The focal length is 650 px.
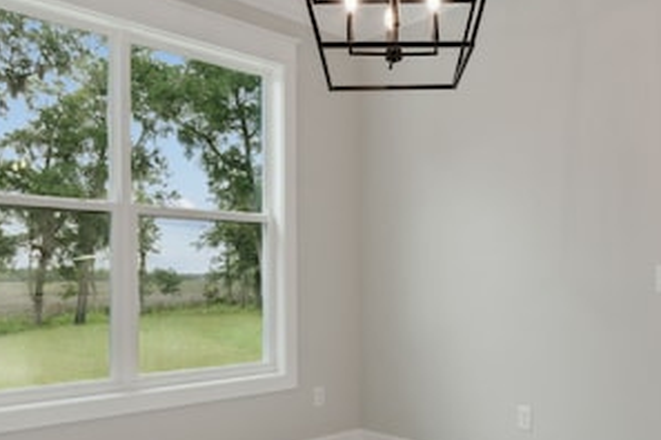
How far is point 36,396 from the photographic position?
128 inches

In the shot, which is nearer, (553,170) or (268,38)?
(553,170)

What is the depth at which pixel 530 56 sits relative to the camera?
3.57 m

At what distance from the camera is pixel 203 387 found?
3724mm

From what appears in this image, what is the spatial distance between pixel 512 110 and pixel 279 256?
5.47 feet

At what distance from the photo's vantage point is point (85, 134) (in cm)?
354

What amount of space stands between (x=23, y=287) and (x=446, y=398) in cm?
238

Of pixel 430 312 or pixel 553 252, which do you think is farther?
pixel 430 312

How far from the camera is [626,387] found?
9.92 ft

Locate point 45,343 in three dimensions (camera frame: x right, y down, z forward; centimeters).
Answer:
(-138, 62, 333)

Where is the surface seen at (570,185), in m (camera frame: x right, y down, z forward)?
(1.27, -0.18, 3.33)

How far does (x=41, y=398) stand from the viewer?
325 centimetres

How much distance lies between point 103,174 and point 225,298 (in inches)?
39.2

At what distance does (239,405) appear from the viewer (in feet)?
12.7

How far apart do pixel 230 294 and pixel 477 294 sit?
149 centimetres

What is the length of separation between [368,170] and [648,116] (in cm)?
196

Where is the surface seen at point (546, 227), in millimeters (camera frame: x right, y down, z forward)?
(1173, 46, 3429)

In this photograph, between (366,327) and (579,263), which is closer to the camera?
(579,263)

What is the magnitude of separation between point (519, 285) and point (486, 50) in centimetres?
138

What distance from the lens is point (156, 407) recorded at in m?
3.53

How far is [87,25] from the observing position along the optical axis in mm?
3562
